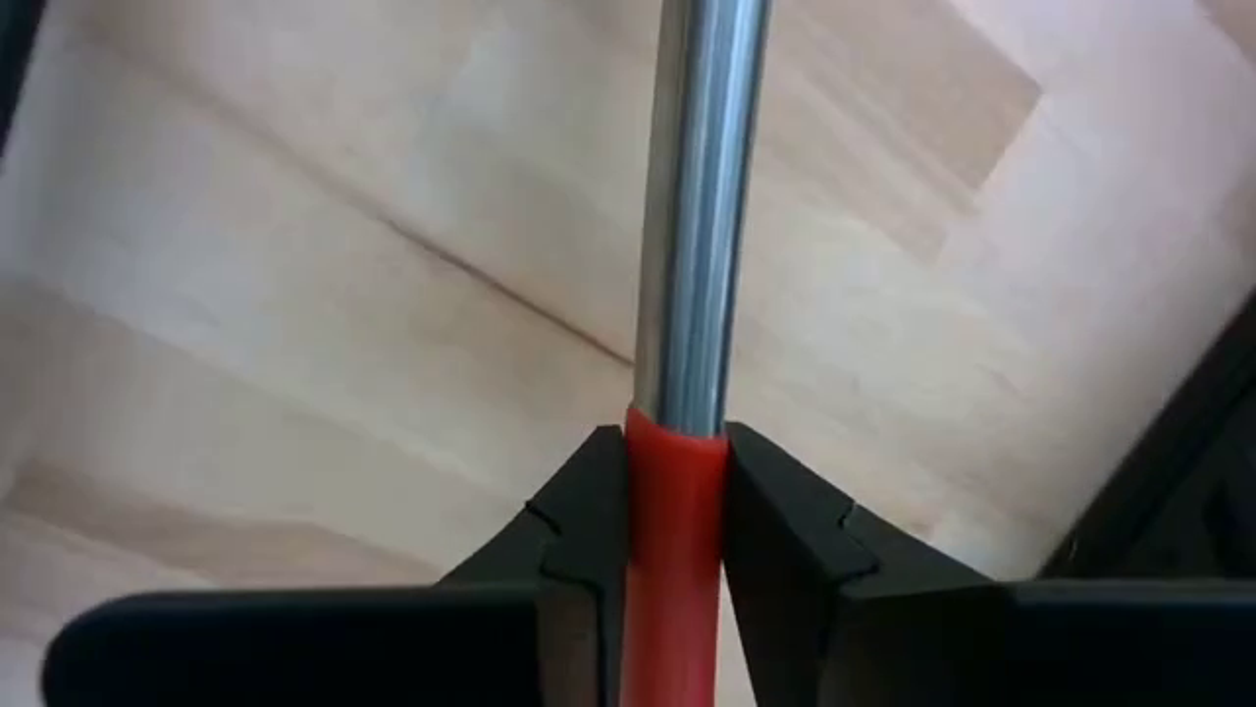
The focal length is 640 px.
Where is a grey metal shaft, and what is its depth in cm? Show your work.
Position in the image: (713, 32)
Opposite edges: (646, 208), (740, 219)
Apparent span = √((740 − 646)² + (219 − 208)²) = 95 px
Physical span ≈ 1.3 cm
Depth = focal length × physical span / apparent span = 640 × 1.3 / 95 = 8.8 cm
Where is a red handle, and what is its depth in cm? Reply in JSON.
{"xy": [678, 462], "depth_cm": 9.0}
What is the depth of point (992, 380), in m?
0.149
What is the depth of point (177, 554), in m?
0.127
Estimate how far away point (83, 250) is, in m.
0.110
